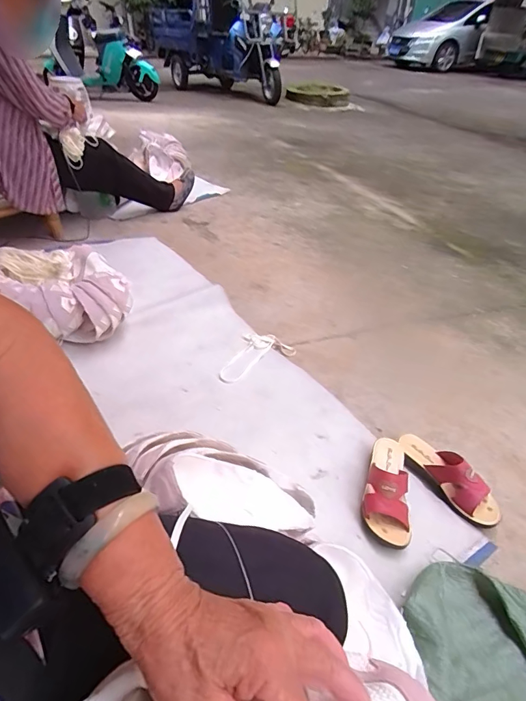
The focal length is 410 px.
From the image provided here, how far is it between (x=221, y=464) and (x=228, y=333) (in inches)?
26.70

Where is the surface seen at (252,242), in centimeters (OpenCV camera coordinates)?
(-4.2, -45.3, 172.4)

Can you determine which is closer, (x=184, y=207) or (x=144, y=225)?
(x=144, y=225)

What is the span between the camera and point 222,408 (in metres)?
0.986

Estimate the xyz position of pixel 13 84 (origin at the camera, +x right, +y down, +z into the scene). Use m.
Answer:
(-0.739, -0.791, 1.223)

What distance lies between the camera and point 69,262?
3.721 ft

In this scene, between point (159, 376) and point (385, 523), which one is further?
point (159, 376)

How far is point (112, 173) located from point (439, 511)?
5.224ft

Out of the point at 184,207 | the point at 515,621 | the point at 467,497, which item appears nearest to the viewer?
the point at 515,621

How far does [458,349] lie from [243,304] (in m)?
0.680

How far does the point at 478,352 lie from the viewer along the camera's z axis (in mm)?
1250

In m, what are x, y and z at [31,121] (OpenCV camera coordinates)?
(-0.742, -0.733, 1.321)

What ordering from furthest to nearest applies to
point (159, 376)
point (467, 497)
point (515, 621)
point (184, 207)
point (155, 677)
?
1. point (184, 207)
2. point (159, 376)
3. point (467, 497)
4. point (515, 621)
5. point (155, 677)

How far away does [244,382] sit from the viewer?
3.438ft

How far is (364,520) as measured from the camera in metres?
0.769

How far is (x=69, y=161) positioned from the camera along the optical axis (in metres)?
1.465

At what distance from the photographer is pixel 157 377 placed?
1.049m

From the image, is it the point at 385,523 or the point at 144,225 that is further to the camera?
the point at 144,225

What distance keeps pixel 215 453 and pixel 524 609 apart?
55.1 cm

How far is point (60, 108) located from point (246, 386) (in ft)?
3.632

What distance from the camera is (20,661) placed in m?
0.248

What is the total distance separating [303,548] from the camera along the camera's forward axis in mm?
392

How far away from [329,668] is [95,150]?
174.8 centimetres
